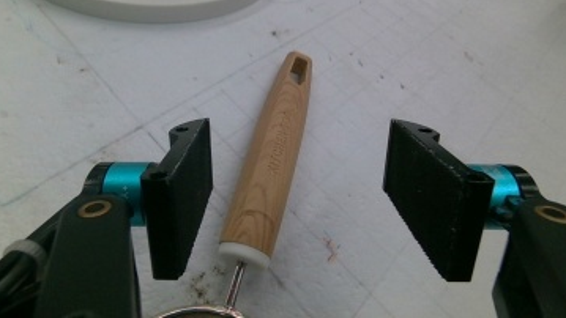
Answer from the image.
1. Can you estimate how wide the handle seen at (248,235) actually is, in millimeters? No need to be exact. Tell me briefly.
Just about 22mm.
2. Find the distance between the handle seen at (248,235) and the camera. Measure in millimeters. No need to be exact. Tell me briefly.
Approximately 129mm.
